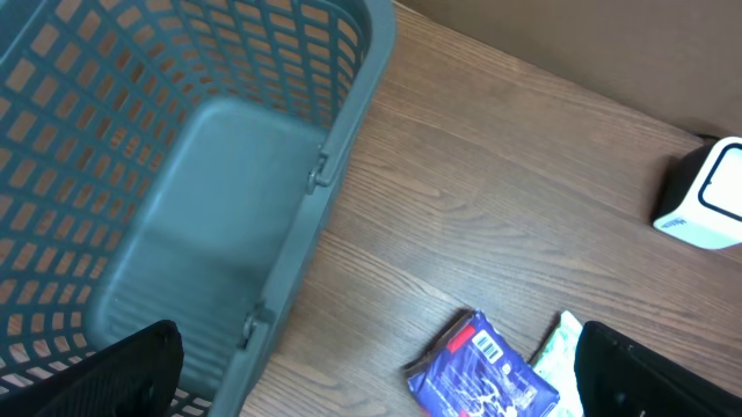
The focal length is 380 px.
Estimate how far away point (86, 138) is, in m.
0.364
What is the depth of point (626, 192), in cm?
53.6
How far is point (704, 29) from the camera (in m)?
0.432
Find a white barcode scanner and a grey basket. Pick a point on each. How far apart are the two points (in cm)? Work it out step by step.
White barcode scanner: at (699, 212), depth: about 46.6 cm
Grey basket: at (183, 104), depth: about 50.0 cm
Offset across the image: about 67.7 cm
Depth offset = 50.0 - 46.6 = 3.4 cm
Distance = sqrt(offset across the image^2 + depth offset^2) = sqrt(67.7^2 + 3.4^2) = 67.8 cm
